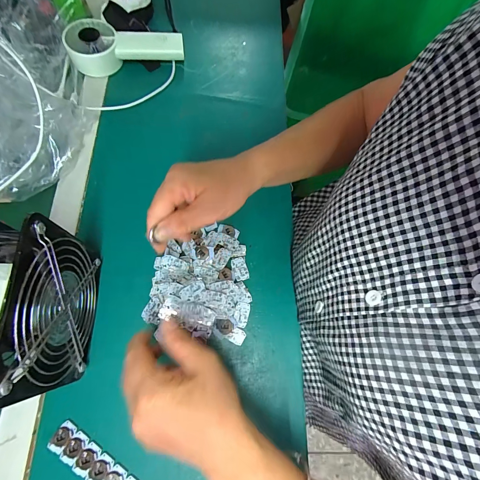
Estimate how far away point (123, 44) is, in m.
0.421
